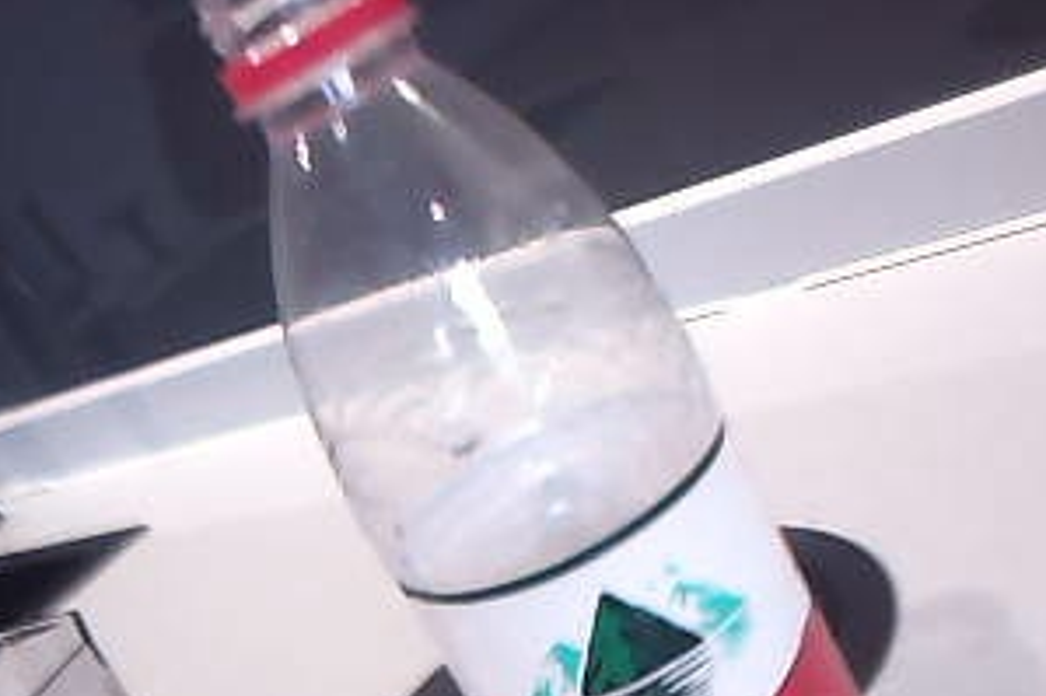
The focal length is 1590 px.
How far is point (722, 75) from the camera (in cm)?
69.4
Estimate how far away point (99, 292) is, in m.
0.98
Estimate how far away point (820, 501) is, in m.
0.52
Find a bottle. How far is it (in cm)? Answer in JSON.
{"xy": [519, 428], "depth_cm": 24.5}
